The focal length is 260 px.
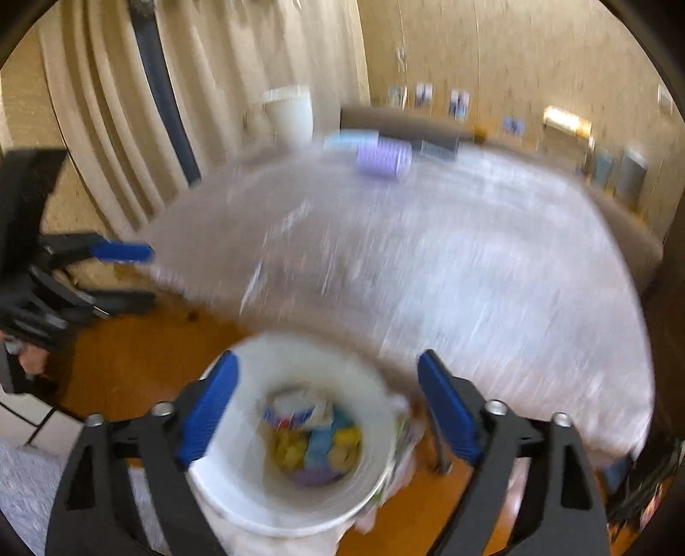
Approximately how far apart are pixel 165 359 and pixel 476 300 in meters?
1.443

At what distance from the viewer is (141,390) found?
3.399 feet

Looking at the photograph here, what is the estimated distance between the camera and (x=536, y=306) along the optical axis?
0.533 feet

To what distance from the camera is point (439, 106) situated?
1.134m

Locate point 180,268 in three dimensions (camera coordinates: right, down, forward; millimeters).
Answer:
(-165, -22, 256)

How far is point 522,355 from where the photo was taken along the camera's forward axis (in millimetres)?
142

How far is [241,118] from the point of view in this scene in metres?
1.147

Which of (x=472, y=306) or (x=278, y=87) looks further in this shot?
(x=278, y=87)

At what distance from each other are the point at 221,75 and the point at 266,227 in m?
1.278

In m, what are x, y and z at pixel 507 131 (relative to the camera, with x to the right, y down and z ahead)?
(0.870, -0.774, 0.901)

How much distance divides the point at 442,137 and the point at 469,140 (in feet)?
2.705

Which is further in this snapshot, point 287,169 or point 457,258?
point 287,169

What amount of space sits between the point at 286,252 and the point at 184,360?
1.223m

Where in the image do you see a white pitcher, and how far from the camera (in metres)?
[289, 111], 0.391 metres

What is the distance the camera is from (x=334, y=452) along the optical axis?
0.404 metres

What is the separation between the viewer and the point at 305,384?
17.61 inches

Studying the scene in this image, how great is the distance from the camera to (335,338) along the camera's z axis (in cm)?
18.0

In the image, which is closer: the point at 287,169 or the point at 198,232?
the point at 198,232

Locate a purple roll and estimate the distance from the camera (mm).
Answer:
(383, 158), 318 mm
